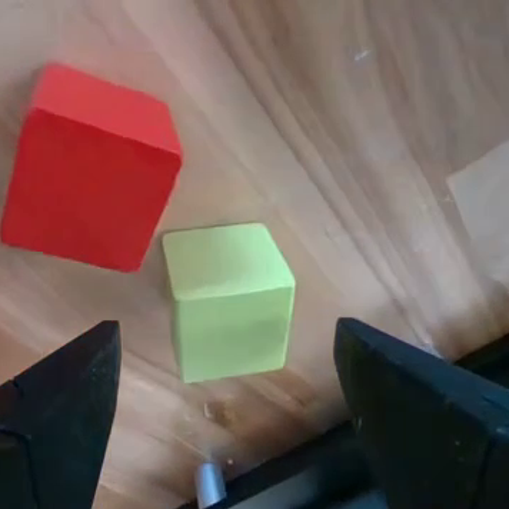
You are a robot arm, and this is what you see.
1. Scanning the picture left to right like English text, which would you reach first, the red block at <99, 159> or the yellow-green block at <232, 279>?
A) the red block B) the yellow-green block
A
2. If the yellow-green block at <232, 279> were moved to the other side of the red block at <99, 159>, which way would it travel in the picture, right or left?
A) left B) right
A
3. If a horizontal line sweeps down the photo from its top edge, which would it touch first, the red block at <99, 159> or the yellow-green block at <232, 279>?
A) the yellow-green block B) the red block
B
